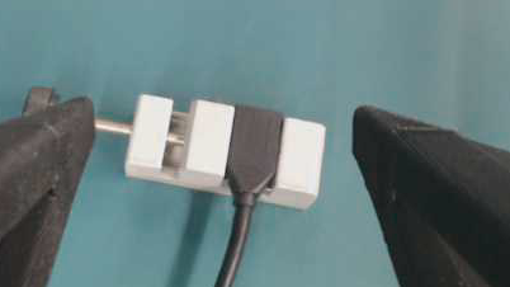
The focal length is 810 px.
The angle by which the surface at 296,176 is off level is 0°.
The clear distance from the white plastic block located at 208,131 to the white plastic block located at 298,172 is 1.5 centimetres.
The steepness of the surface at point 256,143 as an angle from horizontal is 5°.
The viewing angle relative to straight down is 20°.
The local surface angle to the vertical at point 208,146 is 88°.
